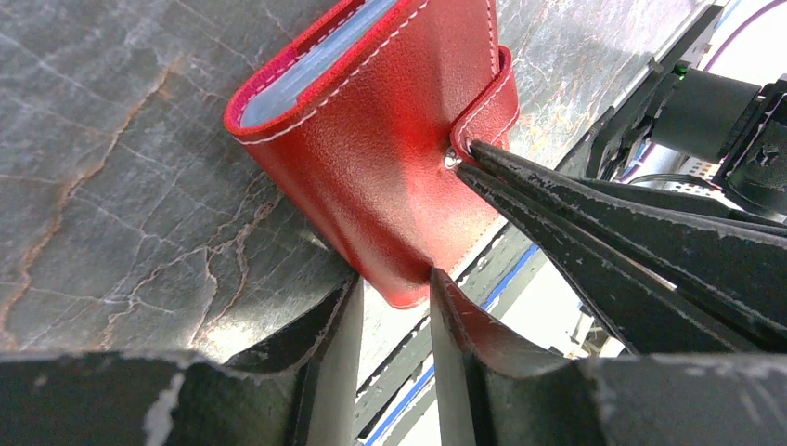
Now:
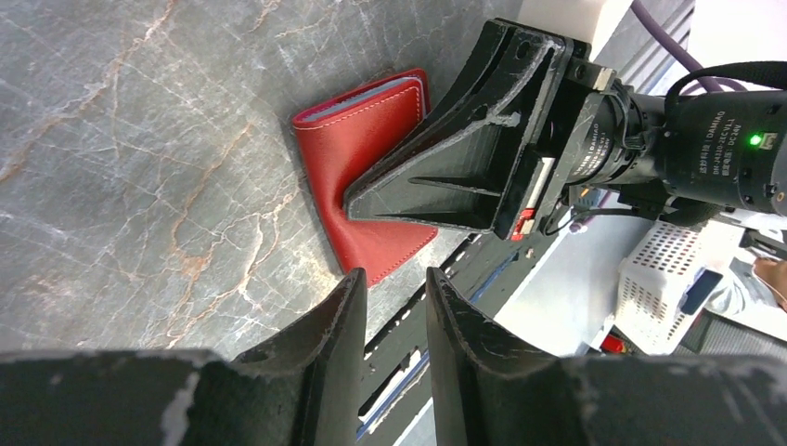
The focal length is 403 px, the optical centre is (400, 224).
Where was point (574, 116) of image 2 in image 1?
out of view
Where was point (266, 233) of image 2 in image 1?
[224, 276]
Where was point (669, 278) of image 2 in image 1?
hidden
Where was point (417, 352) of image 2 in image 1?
[427, 359]
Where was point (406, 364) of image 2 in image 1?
[417, 373]
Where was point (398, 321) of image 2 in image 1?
[416, 333]
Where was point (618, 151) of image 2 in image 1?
out of view
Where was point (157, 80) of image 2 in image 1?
out of view
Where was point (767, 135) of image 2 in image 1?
out of view
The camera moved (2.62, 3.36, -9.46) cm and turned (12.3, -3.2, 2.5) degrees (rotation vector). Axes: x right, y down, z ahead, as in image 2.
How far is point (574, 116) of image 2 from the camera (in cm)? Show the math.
Same point in image 1: out of view, so can't triangulate
Depth ≈ 18.4 cm
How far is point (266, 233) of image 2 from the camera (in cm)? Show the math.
Same point in image 1: (224, 276)
Lens distortion: small
Without the rotation = (224, 276) rotated by (-12.3, 3.2, -2.5) degrees = (246, 373)
Parallax in y = 373 - 233 = 140 px
Pixels from centre = 373 - 224 = 149 px
Depth = (focal length · move down - pixels from centre · move ahead) / parallax = (403 · 3.36 - 149 · (-9.46)) / 140 = (1354.08 - (-1409.54)) / 140 = 2763.62 / 140 = 19.7 cm
